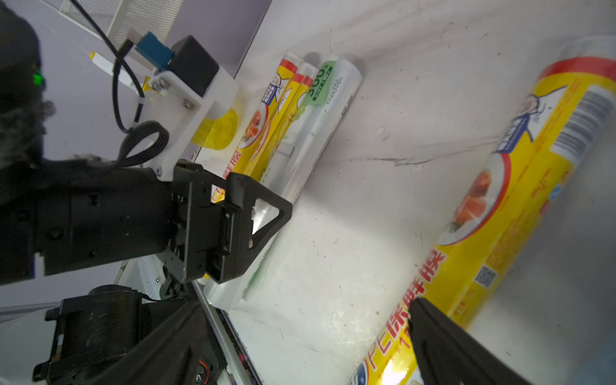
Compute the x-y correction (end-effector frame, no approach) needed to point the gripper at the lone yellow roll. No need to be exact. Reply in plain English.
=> Jog 5 in to the right and 1 in up.
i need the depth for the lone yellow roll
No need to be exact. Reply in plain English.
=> 5 in.
